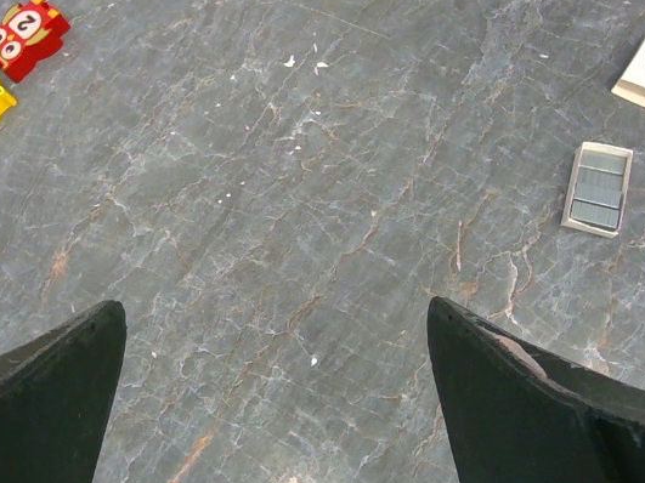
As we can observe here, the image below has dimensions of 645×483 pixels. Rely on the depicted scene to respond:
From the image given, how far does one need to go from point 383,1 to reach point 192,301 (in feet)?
0.895

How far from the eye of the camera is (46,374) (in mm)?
95

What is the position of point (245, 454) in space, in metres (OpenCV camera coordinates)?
(-0.047, 0.130, 0.315)

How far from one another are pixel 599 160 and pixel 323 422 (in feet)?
0.778

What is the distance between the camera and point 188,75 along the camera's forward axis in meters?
0.411

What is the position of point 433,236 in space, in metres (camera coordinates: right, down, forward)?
(0.071, -0.004, 0.349)

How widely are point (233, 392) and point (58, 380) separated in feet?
0.779

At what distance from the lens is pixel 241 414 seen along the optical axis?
1.060 feet

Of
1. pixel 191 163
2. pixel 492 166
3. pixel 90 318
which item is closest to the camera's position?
pixel 90 318

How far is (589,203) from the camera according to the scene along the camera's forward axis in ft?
1.103

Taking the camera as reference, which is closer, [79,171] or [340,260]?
[340,260]

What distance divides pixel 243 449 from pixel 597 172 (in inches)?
10.95

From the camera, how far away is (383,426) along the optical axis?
31.4 cm

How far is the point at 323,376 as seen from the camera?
0.326 metres

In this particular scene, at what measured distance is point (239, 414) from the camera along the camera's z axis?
323 mm

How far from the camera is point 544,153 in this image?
360mm

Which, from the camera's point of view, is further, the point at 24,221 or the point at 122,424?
the point at 24,221

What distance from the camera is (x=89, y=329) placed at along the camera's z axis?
0.117m

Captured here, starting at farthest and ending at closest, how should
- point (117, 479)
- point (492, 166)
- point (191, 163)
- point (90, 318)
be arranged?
point (191, 163) > point (492, 166) > point (117, 479) > point (90, 318)

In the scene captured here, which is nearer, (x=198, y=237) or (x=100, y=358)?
(x=100, y=358)

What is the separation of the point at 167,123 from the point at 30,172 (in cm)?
11.6

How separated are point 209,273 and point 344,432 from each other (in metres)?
0.135

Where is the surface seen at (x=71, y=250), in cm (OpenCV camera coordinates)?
(-18.5, 0.7, 37.1)
